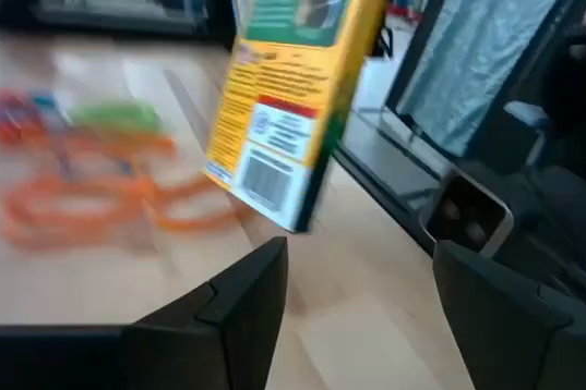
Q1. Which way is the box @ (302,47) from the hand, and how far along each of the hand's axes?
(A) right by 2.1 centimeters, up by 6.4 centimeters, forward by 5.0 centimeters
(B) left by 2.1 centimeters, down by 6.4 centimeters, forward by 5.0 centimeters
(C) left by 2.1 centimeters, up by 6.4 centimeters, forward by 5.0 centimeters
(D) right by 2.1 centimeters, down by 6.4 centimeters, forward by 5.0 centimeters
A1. C

